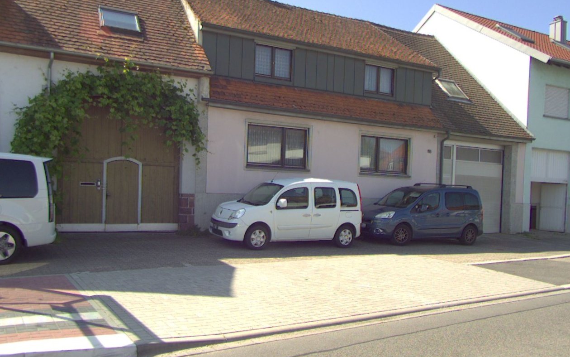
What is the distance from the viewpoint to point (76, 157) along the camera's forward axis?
37.3 feet

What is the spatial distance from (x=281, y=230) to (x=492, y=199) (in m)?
12.1

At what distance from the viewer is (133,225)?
12.2 m

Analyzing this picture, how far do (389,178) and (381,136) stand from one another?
5.17 feet

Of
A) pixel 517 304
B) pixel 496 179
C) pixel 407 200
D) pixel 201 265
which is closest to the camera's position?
pixel 517 304

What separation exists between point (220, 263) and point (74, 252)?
3093 millimetres

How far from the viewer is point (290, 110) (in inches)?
558

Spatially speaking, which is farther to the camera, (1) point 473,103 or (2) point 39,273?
(1) point 473,103

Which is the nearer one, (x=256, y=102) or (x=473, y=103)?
(x=256, y=102)

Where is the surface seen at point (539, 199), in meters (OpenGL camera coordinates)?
(12.07, -1.01, -22.84)

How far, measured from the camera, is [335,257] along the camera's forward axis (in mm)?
10272

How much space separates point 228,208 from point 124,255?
3.05 m

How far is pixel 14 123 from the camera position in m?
10.3

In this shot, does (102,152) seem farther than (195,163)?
No

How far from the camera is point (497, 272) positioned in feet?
32.1

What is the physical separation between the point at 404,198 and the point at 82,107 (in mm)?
10706

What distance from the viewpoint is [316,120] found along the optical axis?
15.0 metres

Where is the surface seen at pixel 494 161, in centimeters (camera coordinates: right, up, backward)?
(867, 66, -1985)

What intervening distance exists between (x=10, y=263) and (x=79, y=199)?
419 centimetres

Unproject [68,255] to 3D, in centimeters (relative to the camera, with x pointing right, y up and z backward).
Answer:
(-432, -146, -841)

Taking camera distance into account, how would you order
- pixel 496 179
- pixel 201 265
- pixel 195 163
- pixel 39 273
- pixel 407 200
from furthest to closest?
pixel 496 179, pixel 407 200, pixel 195 163, pixel 201 265, pixel 39 273

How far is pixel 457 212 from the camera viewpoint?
14.7m

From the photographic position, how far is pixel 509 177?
19714 millimetres
